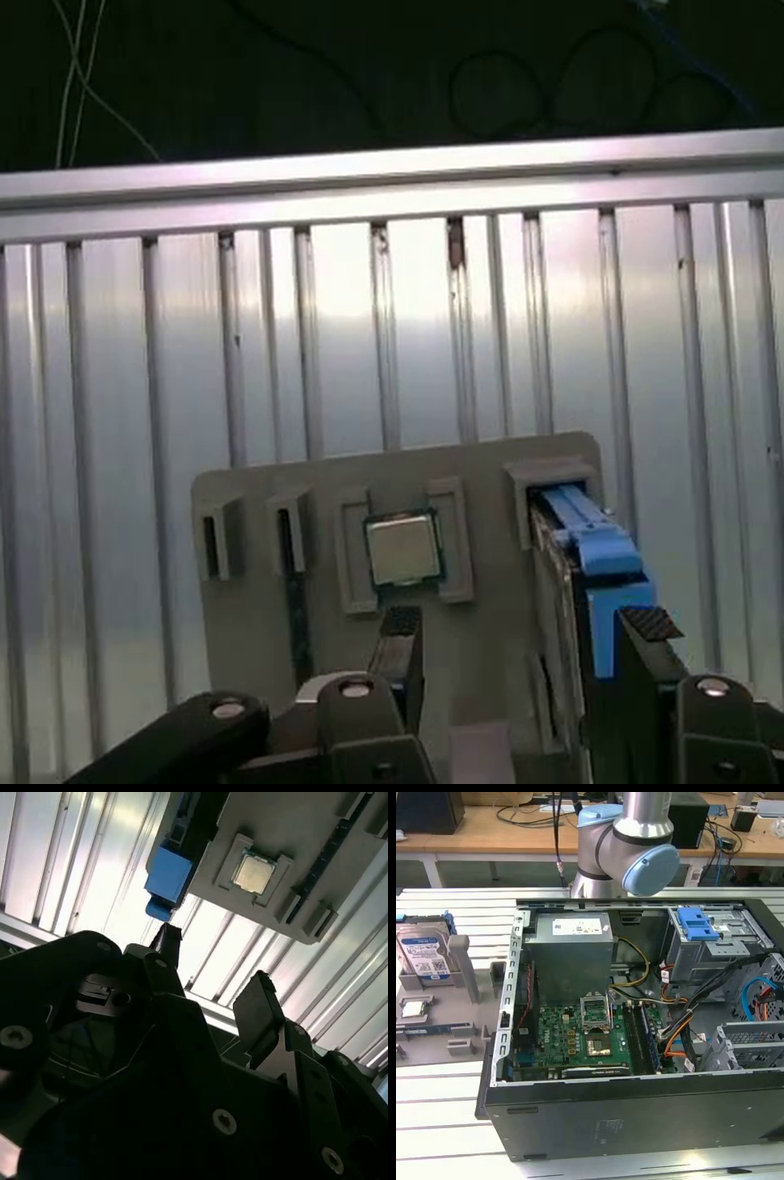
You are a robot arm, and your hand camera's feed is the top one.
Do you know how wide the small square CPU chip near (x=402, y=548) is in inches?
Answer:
1.3
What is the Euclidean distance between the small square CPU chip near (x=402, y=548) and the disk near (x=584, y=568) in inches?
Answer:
6.3
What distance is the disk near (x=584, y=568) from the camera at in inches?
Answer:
8.2
